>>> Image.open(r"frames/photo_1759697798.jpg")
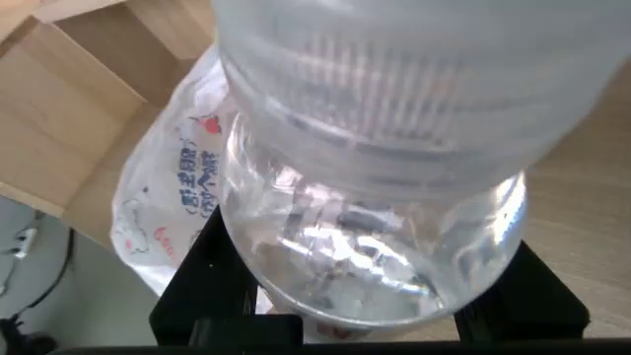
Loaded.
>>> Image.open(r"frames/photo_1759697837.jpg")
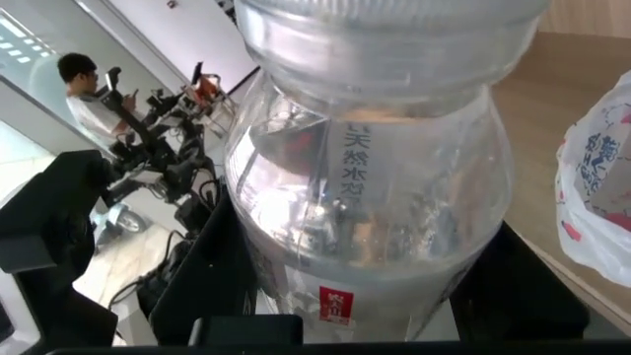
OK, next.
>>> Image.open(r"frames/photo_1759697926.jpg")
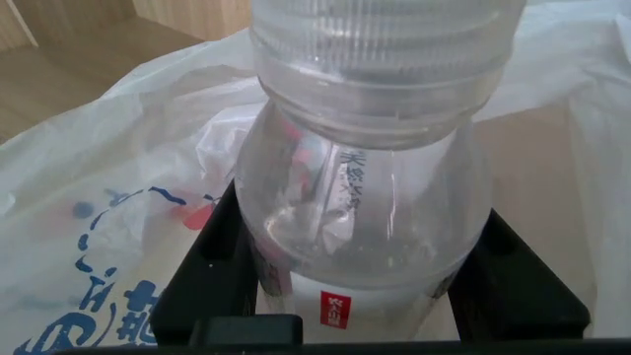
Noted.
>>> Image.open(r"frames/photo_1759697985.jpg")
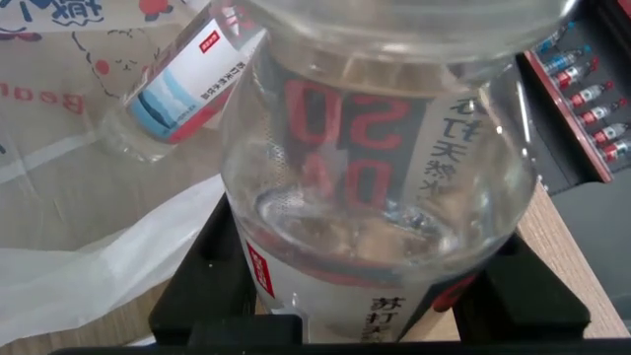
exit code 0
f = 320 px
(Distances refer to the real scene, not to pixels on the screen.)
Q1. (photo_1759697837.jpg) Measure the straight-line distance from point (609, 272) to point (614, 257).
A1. Approximately 22 millimeters.

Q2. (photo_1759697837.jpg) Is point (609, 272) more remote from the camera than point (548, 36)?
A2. No.

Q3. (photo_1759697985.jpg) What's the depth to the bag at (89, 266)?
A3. Approximately 170 millimeters.

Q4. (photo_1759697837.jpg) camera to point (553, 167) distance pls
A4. Approximately 592 millimeters.

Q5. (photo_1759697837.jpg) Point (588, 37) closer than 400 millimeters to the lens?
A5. No.

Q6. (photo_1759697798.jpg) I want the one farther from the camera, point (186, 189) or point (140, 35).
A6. Point (140, 35).

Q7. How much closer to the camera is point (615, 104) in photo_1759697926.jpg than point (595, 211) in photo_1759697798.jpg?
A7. 52 millimeters.

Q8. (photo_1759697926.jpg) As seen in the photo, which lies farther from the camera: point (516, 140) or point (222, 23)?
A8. Point (222, 23).

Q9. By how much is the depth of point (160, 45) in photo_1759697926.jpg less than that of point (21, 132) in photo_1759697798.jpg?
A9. 263 millimeters.

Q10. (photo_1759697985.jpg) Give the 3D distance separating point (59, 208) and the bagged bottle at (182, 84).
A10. Approximately 116 millimeters.

